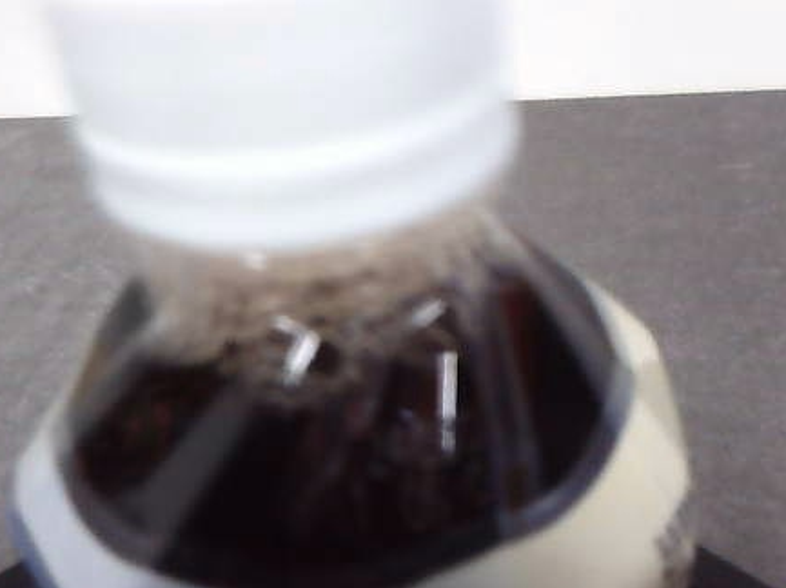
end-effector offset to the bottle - left: 0.3 cm, up: 3.7 cm and back: 4.6 cm
